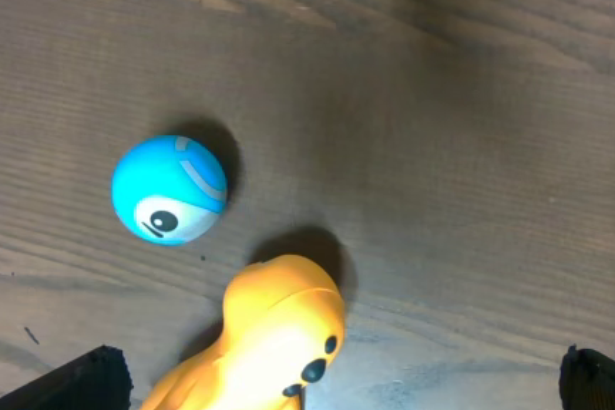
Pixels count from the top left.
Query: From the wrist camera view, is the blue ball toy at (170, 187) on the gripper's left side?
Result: Yes
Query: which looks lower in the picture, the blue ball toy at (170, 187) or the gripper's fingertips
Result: The gripper's fingertips
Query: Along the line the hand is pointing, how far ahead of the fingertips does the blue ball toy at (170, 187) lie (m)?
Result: 0.137 meters
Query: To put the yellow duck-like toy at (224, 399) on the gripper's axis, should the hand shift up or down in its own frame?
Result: Down
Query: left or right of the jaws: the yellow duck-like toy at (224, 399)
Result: Left
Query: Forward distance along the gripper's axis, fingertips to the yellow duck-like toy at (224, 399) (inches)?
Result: 3.2 inches
